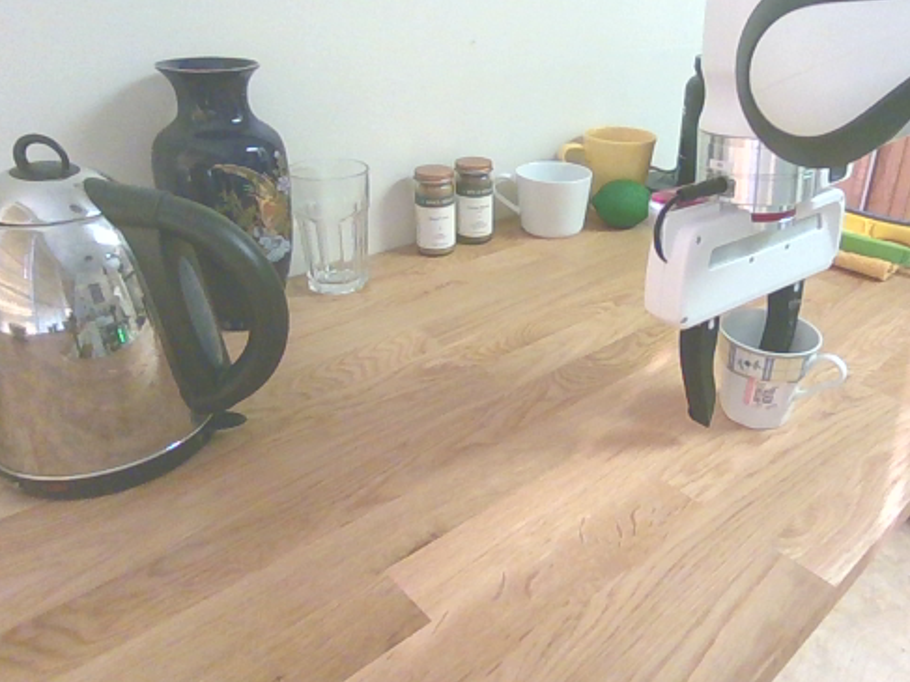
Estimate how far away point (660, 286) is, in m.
0.50
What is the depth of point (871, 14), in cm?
34.0
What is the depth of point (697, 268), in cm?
49.6
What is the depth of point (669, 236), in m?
0.49
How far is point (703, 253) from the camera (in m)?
0.49
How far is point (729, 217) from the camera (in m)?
0.50
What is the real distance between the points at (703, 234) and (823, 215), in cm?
15.0
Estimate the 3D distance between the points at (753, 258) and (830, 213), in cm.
9.7
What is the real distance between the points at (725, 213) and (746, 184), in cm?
2.5
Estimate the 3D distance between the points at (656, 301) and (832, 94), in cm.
19.6
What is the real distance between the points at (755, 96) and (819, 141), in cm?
4.1
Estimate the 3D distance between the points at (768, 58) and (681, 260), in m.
0.15
